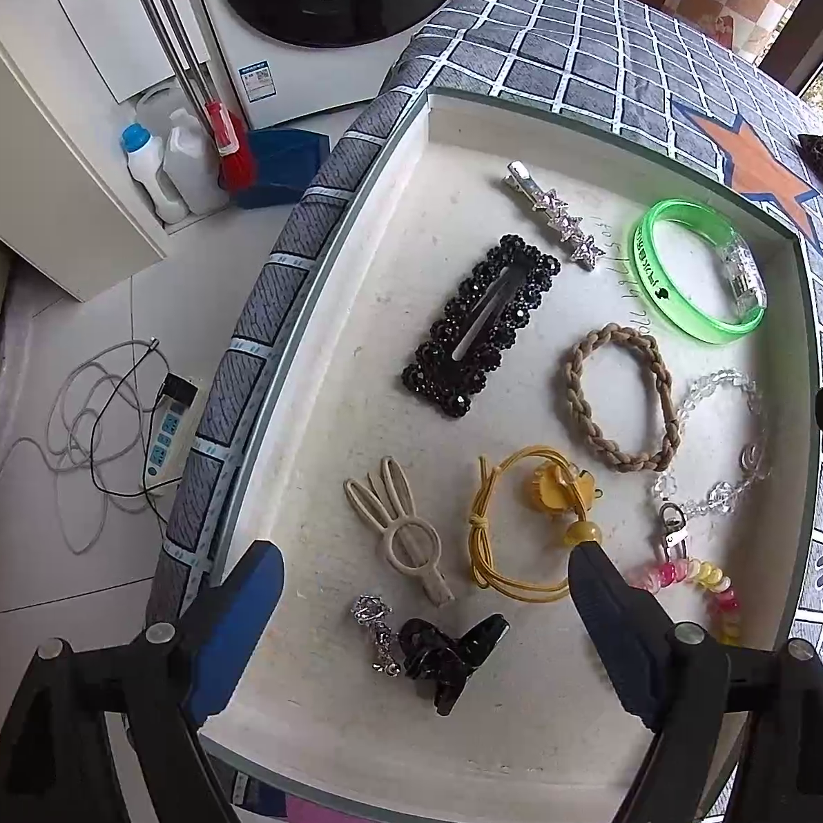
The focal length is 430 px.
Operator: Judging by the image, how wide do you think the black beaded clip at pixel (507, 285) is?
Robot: 0.029 meters
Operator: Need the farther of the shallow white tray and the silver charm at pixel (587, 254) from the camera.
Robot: The silver charm
